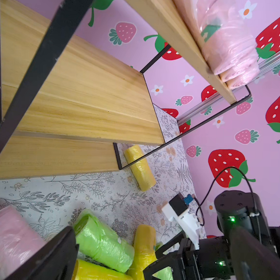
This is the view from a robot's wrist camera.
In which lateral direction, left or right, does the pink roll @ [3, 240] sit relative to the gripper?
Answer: left
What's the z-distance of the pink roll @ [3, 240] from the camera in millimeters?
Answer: 234 mm
